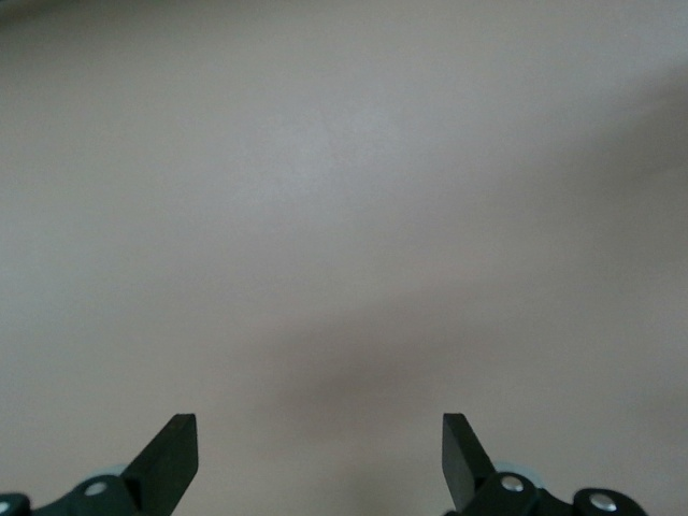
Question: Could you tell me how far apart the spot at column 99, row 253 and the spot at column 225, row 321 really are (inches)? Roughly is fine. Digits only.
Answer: 8

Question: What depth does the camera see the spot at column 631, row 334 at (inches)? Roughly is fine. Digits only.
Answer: 23

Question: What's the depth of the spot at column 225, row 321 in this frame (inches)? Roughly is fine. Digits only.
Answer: 23

